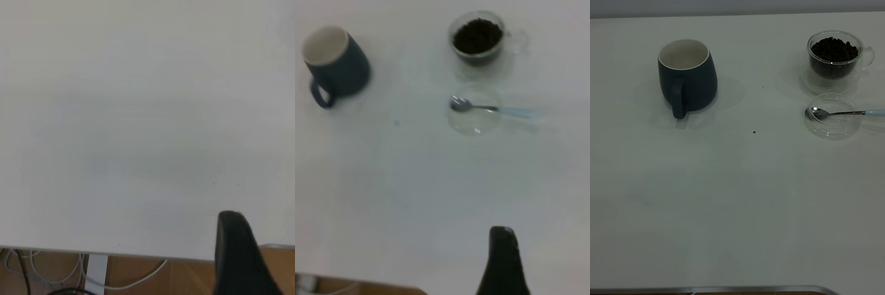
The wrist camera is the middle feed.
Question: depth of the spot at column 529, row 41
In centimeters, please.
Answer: approx. 60.9 cm

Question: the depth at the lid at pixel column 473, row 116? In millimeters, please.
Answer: approx. 569 mm

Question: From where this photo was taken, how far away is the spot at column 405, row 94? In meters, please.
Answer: approx. 0.613 m

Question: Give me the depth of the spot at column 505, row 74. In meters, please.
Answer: approx. 0.591 m

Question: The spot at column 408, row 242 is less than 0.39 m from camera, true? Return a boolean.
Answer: false

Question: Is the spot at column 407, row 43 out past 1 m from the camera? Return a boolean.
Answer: false

